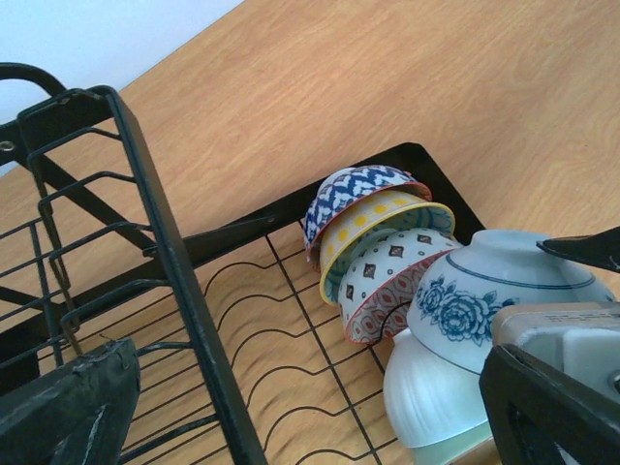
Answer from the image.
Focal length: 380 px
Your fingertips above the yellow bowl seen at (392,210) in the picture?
No.
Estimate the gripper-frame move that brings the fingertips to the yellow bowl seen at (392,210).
Right 0.056 meters, down 0.030 meters, forward 0.171 meters.
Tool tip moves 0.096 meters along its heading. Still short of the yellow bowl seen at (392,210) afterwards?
Yes.
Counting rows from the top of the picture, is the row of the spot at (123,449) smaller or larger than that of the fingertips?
Larger.
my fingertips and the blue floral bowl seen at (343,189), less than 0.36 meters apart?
Yes.
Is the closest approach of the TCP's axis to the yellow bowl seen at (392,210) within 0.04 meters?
No.
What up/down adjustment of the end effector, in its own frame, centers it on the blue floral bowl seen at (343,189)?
Down 0.025 meters.
